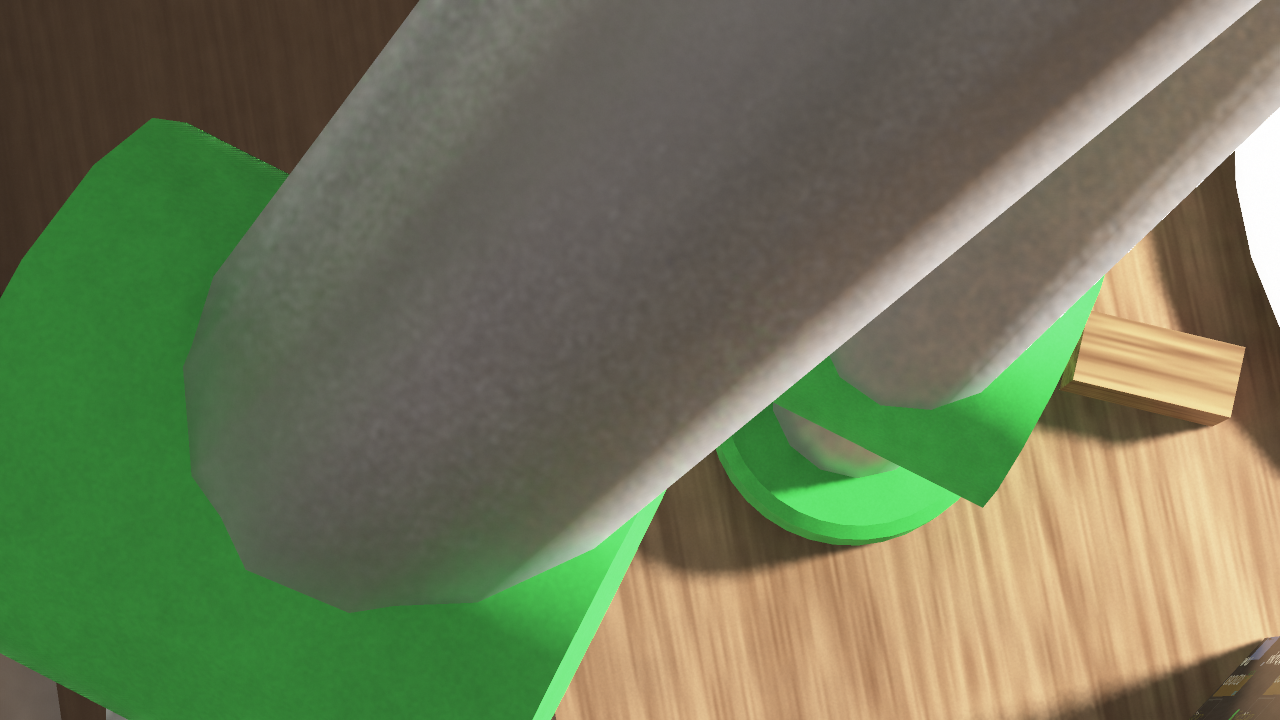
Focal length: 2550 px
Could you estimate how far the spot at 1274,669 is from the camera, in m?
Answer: 0.750 metres
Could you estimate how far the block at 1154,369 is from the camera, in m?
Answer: 0.791 metres
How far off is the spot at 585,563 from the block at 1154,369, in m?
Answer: 0.538 metres
